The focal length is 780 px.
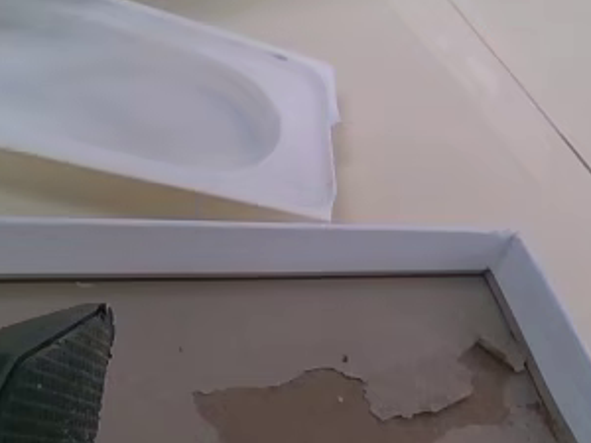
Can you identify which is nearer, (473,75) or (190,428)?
(190,428)

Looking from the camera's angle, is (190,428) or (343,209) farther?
(343,209)

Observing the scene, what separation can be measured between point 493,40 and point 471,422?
25.0cm

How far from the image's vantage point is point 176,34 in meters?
0.305

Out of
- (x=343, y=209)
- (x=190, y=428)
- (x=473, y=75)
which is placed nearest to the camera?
(x=190, y=428)

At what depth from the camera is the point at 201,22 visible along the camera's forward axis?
1.071 ft

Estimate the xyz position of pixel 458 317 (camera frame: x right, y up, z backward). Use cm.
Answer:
(5.4, -3.2, -25.6)

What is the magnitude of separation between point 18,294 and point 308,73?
16.1 centimetres

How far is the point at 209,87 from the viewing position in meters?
0.293

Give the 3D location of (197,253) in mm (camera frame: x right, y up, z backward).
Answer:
(-28, -9, -223)

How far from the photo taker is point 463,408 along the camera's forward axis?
23.1 centimetres

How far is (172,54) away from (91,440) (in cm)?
22.3

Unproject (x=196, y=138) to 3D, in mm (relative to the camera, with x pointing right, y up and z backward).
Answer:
(-34, 28, -271)

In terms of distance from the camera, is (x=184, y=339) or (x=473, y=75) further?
(x=473, y=75)

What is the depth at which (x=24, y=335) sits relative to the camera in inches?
3.26

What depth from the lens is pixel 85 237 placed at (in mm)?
205

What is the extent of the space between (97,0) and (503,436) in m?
0.210

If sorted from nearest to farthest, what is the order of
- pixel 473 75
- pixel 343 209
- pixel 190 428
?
pixel 190 428 < pixel 343 209 < pixel 473 75

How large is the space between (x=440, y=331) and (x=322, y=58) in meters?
0.145

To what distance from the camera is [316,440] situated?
20.6 centimetres

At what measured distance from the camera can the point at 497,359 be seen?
0.817 ft

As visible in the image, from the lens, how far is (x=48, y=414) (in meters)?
0.078

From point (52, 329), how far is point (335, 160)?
214mm
